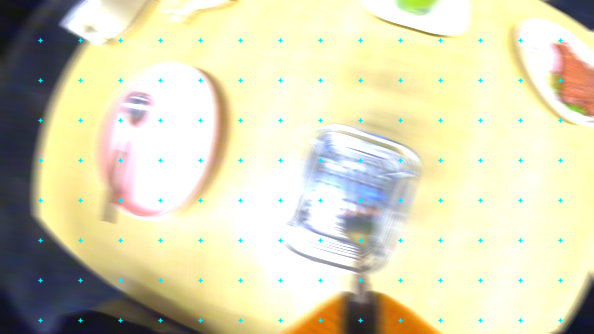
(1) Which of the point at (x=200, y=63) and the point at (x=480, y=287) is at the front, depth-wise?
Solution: The point at (x=480, y=287)
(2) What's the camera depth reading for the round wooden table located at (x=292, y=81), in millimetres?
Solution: Roughly 290mm
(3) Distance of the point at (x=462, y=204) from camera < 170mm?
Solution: Nope
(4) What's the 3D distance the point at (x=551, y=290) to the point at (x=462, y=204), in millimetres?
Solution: Roughly 223mm
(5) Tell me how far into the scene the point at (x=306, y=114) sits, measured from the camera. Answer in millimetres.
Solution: Roughly 282mm
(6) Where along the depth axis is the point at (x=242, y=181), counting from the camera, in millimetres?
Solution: Roughly 288mm
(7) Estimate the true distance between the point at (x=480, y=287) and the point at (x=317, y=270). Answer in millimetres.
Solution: Roughly 194mm
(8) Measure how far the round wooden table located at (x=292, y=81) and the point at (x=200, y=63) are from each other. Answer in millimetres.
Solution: Roughly 141mm
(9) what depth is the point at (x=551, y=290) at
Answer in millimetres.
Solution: Roughly 192mm
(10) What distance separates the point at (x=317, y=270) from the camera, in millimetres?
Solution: Roughly 264mm
